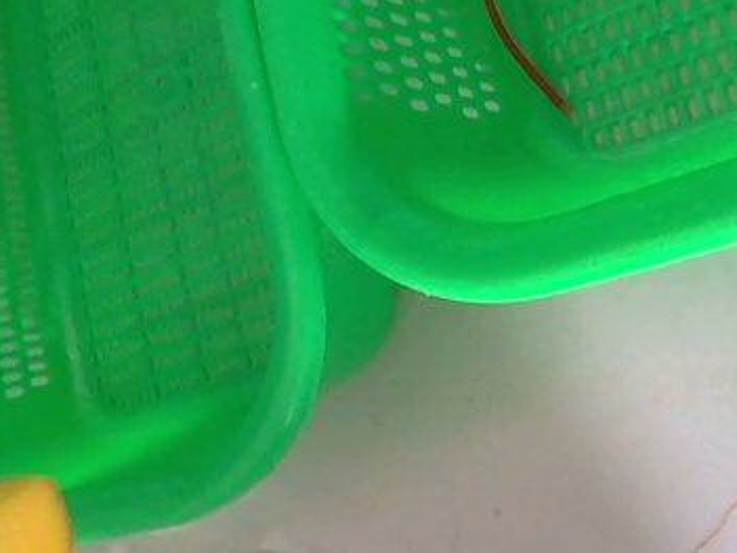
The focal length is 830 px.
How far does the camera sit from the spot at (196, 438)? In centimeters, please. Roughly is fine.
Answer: 30 centimeters
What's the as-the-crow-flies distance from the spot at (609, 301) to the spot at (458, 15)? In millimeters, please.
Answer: 109 millimeters
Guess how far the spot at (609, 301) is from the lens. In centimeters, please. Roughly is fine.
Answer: 27 centimeters
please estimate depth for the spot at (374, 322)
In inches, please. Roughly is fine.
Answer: 12 inches
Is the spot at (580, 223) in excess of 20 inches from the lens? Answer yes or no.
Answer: no
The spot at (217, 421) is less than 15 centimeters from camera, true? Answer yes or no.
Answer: no
